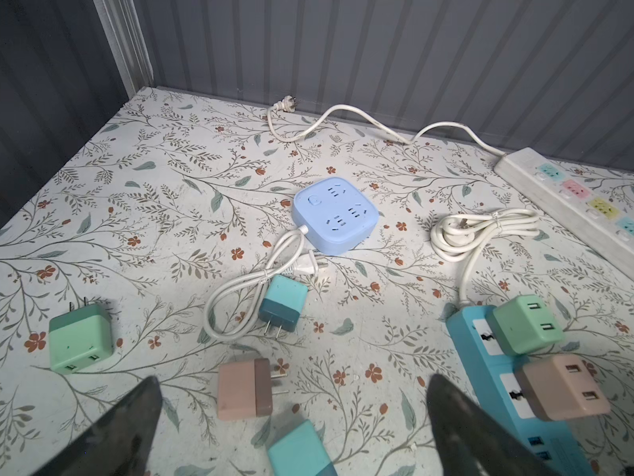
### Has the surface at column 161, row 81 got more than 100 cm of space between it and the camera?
No.

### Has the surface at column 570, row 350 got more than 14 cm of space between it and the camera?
Yes.

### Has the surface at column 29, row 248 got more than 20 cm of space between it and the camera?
Yes.

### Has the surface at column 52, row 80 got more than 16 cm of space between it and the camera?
Yes.

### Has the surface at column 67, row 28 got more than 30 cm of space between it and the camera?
Yes.

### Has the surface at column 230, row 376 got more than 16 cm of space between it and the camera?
Yes.

